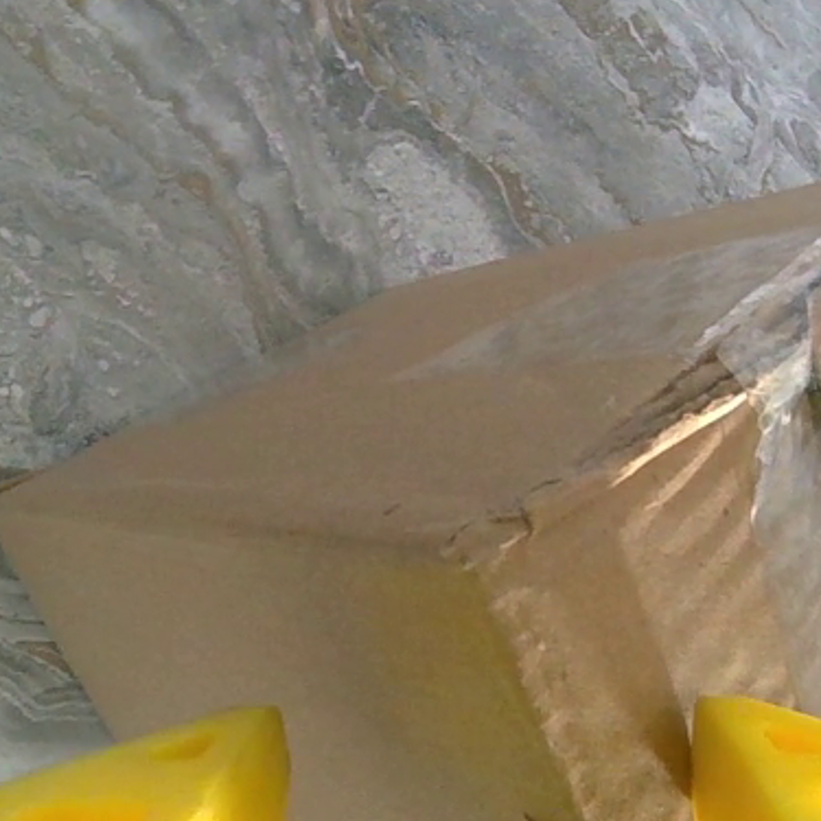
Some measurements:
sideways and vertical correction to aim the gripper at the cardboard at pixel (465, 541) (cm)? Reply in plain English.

Pointing the fingers straight at the cardboard at pixel (465, 541) calls for a shift of 0.2cm left and 3.0cm up.

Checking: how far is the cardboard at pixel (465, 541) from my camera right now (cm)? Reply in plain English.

From where the picture was taken, the cardboard at pixel (465, 541) is about 7.5cm away.

